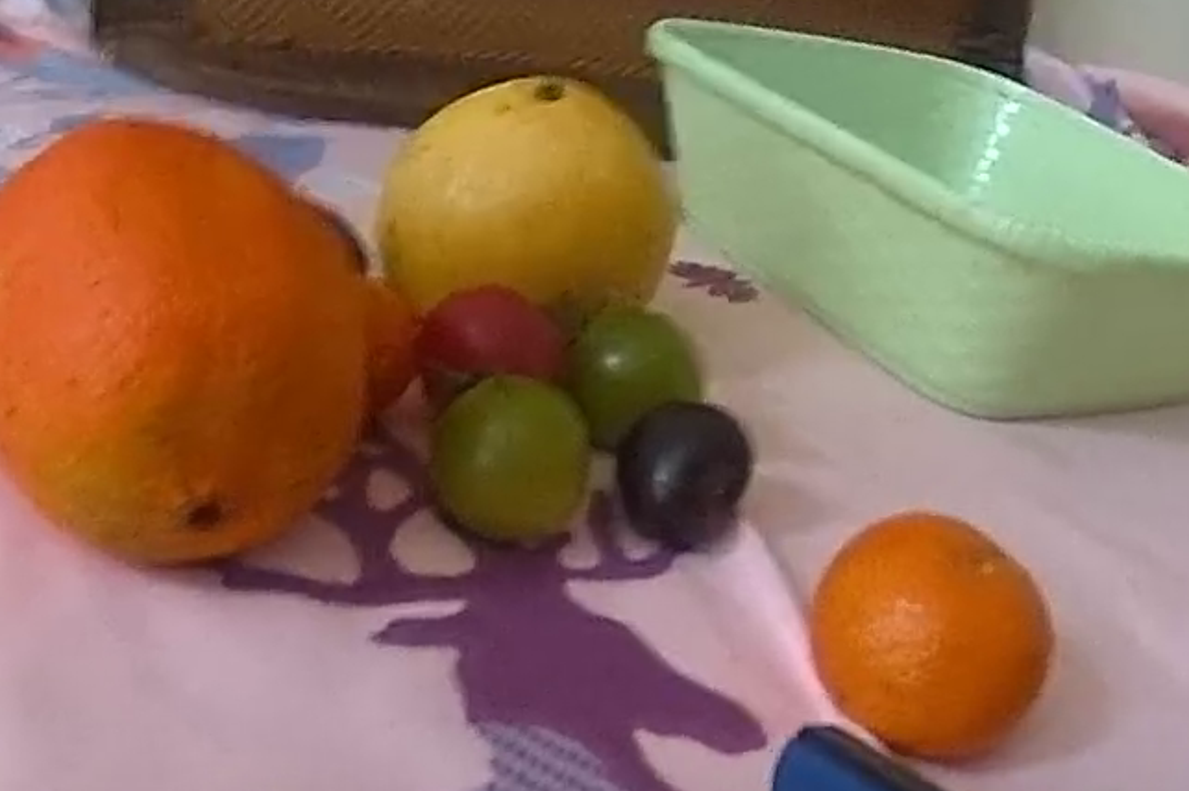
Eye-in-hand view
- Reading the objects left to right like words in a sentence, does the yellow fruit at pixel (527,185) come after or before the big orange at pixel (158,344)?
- After.
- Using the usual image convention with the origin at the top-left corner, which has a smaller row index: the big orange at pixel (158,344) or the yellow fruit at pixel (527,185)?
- The yellow fruit.
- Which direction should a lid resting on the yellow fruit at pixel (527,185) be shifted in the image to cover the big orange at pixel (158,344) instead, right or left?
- Left.
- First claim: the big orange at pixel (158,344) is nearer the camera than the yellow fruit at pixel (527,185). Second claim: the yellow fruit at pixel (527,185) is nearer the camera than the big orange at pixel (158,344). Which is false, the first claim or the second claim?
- The second claim.
